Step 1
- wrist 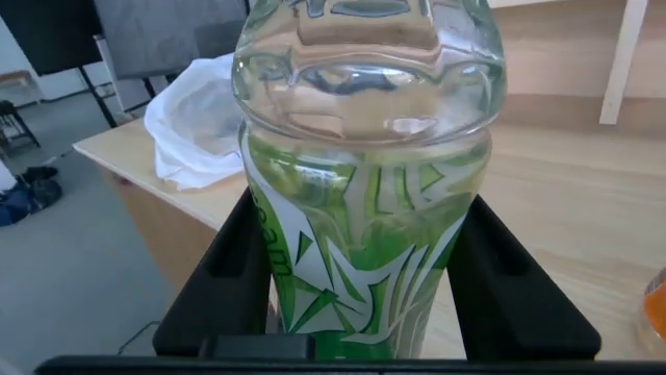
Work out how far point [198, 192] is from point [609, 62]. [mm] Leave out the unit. 653
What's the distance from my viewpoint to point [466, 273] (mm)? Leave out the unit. 91
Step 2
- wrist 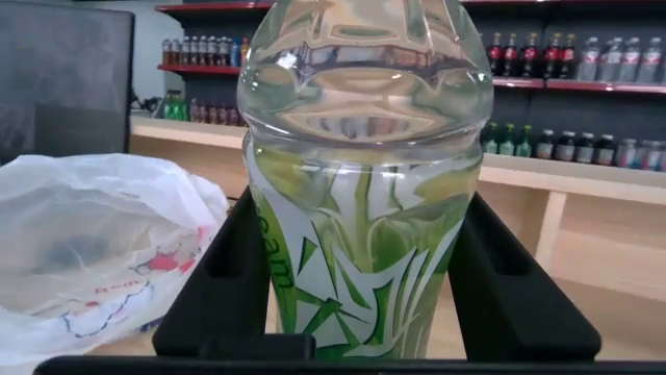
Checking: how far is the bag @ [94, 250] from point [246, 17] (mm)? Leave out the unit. 1873
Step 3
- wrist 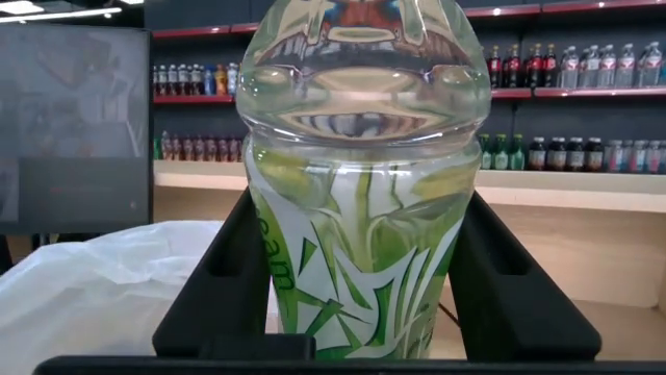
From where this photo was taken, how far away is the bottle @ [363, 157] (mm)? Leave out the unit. 75
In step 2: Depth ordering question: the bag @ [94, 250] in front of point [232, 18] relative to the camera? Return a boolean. true
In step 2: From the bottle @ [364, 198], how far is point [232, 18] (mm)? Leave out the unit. 2288
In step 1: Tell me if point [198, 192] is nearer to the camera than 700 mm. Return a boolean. true
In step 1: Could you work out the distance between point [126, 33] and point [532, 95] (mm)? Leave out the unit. 1095
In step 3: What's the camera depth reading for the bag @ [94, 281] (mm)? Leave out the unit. 289
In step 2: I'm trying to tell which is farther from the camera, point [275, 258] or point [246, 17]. point [246, 17]
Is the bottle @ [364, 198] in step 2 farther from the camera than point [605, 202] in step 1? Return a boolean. false
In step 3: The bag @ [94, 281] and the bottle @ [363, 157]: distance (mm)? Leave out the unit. 312
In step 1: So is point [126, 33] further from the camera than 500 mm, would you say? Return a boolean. true
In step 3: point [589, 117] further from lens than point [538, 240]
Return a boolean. true
